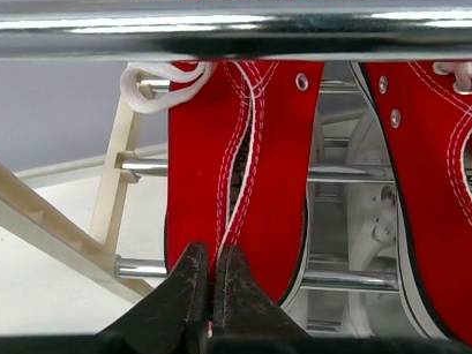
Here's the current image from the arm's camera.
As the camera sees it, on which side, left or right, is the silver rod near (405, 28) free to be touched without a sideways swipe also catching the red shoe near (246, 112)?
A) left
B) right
B
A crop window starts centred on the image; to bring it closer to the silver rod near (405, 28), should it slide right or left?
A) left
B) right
B
